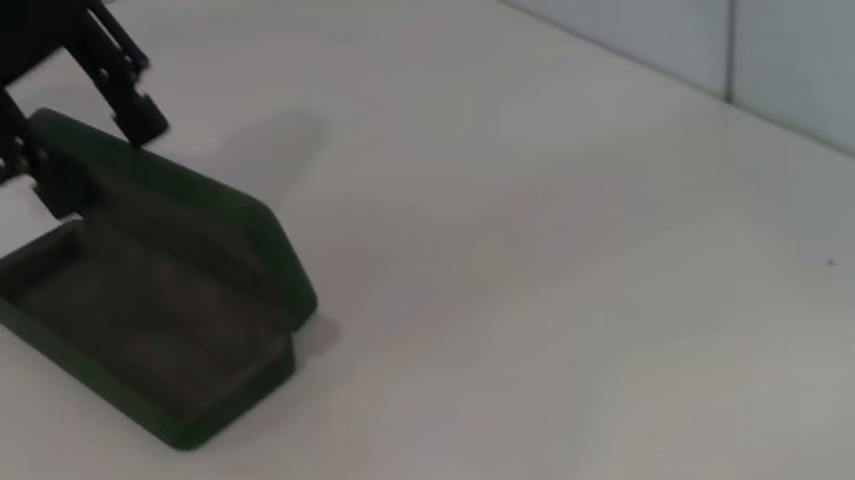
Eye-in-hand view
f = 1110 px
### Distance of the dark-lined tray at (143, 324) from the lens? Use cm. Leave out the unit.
49.1

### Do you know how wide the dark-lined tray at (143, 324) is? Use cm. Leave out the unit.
10.1

